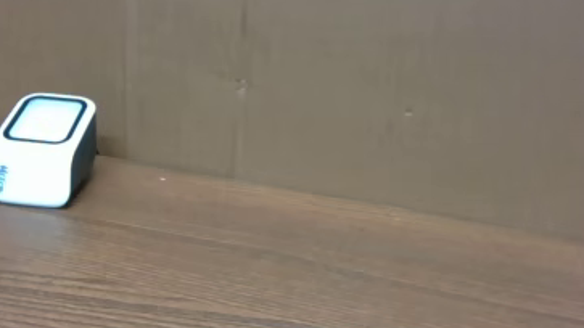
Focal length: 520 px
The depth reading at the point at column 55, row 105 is 58 cm.
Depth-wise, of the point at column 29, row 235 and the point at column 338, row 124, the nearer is the point at column 29, row 235.
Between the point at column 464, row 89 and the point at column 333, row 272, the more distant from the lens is the point at column 464, row 89.
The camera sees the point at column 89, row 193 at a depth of 58 cm.
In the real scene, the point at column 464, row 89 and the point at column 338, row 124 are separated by 14 cm, point to point.
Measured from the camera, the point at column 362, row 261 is 51 cm away.
